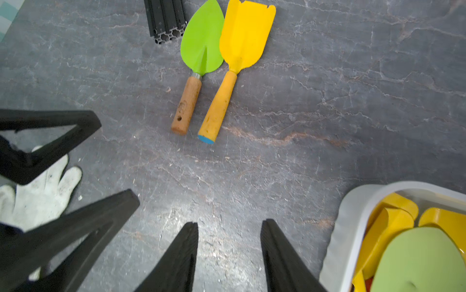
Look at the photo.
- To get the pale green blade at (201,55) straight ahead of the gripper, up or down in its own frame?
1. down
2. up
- 2
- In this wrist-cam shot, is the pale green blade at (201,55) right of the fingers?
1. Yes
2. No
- 2
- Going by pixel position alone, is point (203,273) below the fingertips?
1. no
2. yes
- 2
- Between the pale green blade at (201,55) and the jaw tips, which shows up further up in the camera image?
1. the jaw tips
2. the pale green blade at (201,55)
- 2
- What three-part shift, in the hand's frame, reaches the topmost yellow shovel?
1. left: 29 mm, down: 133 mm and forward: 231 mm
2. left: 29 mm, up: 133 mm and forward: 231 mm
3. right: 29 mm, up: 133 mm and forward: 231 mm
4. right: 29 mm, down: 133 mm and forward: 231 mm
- 3
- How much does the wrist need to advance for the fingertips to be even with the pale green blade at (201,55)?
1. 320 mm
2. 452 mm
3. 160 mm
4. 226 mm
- 4
